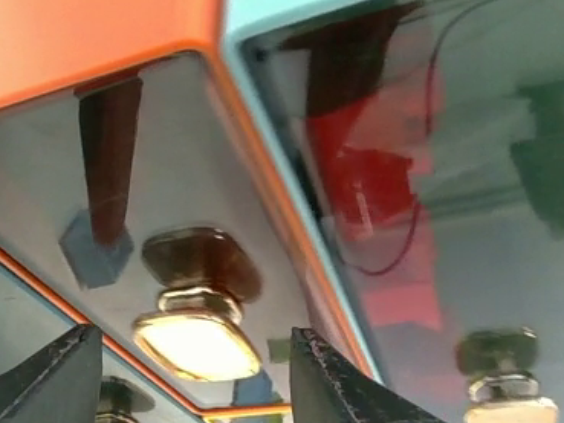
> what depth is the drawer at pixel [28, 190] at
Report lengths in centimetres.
11.6 cm
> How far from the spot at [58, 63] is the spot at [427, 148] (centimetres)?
6.5 cm
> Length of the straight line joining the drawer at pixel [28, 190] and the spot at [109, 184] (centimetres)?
1.7 cm
